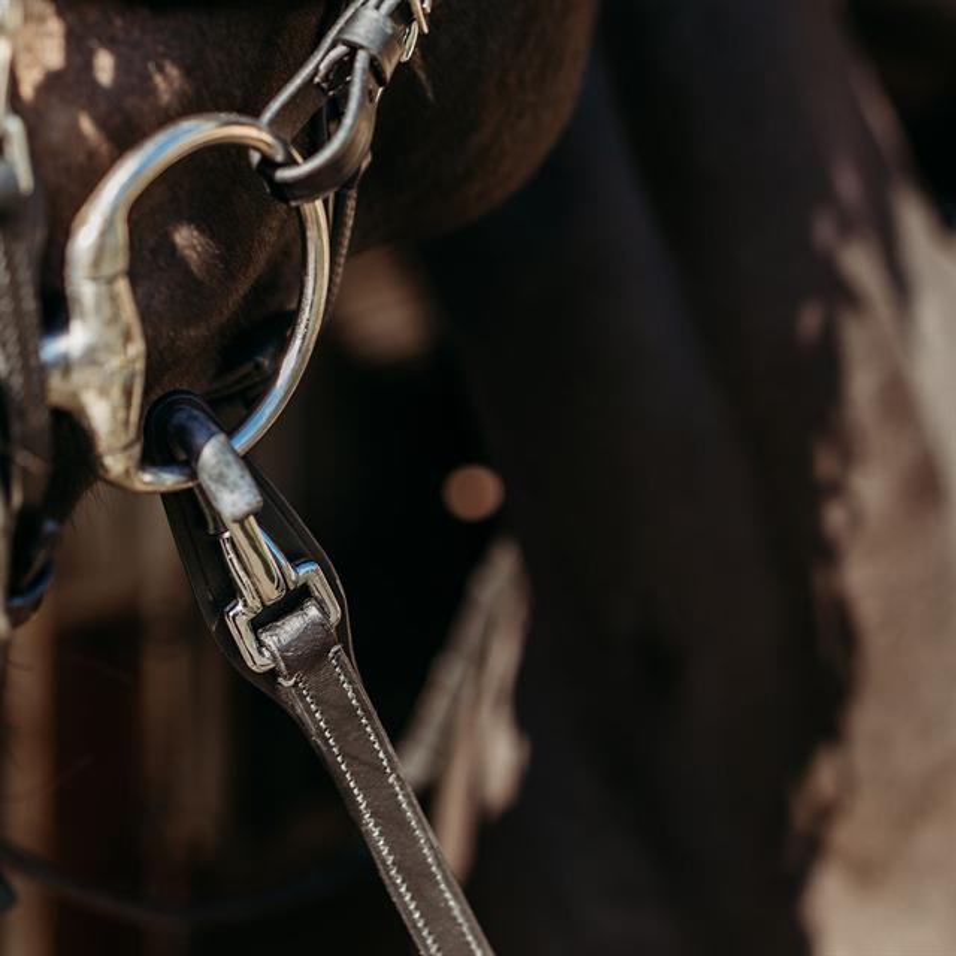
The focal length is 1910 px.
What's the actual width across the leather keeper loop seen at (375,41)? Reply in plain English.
Around 0.011 m, I'd say.

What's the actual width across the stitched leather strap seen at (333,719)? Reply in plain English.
Around 0.016 m, I'd say.

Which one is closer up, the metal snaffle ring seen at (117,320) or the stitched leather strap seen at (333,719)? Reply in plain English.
Looks like the metal snaffle ring.

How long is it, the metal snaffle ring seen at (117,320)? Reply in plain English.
0.077 m or so.

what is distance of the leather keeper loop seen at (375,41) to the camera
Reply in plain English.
0.423 m.

